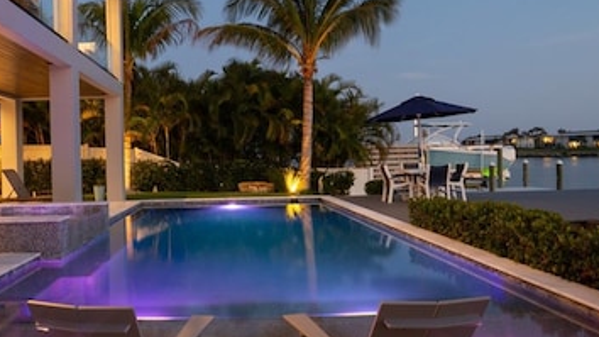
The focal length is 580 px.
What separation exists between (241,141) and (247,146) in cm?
91

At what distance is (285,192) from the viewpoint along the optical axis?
19.5 meters

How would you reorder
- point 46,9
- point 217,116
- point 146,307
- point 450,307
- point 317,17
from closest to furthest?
1. point 450,307
2. point 146,307
3. point 46,9
4. point 317,17
5. point 217,116

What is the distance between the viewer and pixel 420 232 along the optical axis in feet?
31.2

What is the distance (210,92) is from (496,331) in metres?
17.7

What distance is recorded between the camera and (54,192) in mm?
11137

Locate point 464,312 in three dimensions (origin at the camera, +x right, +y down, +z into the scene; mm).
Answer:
(718, 638, 2702)

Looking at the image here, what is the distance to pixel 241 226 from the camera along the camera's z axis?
39.3 ft

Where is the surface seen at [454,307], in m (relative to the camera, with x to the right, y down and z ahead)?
(0.66, 0.60, 2.64)

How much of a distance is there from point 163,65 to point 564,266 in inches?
716

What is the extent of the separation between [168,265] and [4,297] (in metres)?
2.50

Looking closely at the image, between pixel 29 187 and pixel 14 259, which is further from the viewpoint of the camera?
pixel 29 187

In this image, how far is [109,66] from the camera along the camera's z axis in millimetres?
14608

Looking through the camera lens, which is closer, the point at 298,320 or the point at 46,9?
the point at 298,320

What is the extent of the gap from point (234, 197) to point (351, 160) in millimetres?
6010

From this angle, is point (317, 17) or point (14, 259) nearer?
point (14, 259)

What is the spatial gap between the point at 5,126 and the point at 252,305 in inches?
533

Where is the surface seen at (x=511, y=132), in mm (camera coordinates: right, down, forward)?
(23357, -4008, 68587)

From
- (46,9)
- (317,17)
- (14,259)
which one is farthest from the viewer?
(317,17)

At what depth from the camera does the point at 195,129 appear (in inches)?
834

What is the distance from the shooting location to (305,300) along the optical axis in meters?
5.82

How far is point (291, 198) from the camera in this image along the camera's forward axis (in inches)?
662

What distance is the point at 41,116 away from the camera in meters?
22.7
